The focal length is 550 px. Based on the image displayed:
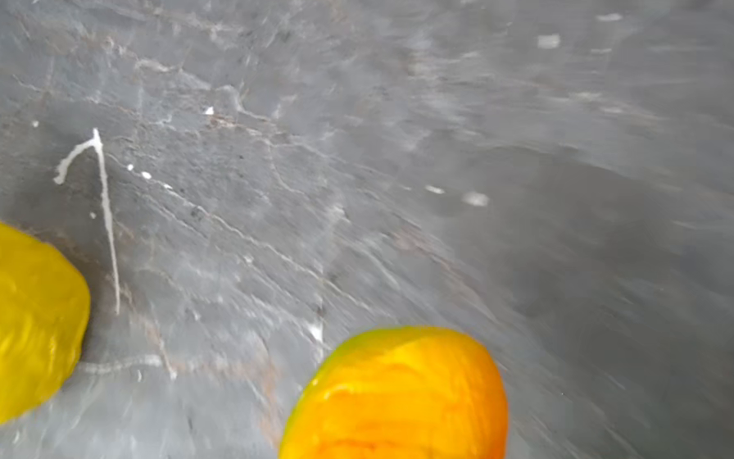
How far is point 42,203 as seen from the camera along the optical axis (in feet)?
0.711

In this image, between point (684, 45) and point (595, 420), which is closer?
point (595, 420)

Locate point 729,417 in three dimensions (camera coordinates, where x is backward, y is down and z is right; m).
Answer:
(-0.195, 0.064, 0.131)

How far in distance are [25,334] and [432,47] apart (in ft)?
0.556

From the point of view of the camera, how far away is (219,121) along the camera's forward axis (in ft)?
0.717

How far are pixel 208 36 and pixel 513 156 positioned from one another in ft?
0.423

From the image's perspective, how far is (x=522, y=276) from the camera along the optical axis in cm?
20.5

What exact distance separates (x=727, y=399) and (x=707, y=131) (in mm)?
94

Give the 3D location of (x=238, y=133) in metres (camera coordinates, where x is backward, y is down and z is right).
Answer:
(-0.218, -0.035, -0.050)

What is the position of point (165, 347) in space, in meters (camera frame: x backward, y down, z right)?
(-0.206, 0.041, -0.074)

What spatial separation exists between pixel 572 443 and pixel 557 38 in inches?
5.69

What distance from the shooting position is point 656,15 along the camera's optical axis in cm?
21.9

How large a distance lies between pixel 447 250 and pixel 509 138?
48mm

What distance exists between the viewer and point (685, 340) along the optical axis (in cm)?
20.0

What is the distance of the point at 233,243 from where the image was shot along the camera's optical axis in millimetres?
211

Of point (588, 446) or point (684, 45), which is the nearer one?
point (588, 446)

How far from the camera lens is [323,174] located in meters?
0.214

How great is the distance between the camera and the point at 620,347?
20.0 centimetres

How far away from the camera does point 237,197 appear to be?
214 millimetres

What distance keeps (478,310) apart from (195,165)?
0.120 m
